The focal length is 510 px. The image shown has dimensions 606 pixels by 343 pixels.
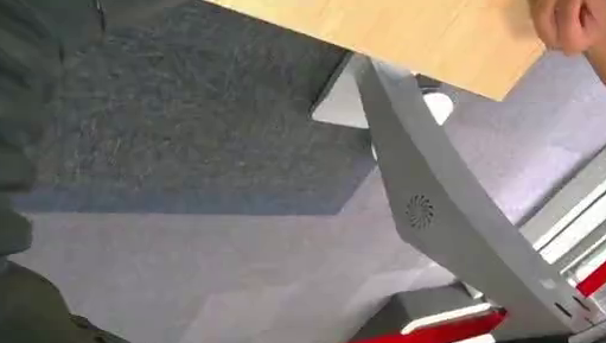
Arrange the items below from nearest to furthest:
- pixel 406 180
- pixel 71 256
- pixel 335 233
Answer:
1. pixel 406 180
2. pixel 71 256
3. pixel 335 233

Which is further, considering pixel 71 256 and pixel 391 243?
pixel 391 243

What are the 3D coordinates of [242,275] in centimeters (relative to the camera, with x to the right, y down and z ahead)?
(-25.0, 44.5, 220.8)

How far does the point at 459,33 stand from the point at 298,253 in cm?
184.2

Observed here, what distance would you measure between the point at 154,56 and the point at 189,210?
0.611 m

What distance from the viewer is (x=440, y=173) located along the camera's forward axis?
1260mm

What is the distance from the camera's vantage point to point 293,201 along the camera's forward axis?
6.360 feet

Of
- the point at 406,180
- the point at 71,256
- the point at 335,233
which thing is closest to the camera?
the point at 406,180

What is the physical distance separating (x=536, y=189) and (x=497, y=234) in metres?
1.881

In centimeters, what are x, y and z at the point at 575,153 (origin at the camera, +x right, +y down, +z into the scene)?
(152.0, -10.8, 269.3)

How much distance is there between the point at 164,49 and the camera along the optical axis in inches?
50.00

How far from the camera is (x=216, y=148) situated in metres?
1.580

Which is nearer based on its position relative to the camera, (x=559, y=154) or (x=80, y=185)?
(x=80, y=185)

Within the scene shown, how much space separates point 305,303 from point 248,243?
2.637 feet

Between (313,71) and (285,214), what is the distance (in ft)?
2.200

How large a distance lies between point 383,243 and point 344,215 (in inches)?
18.86

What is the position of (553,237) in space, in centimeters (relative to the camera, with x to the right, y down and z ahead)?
(161.4, 42.2, 309.7)

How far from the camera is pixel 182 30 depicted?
124.7 cm

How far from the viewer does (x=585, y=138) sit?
258.0cm

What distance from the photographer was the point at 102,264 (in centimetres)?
178.2

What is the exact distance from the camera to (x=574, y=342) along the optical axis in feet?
2.996

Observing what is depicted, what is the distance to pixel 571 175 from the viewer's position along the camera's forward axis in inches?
114.39

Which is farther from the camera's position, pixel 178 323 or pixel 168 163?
pixel 178 323
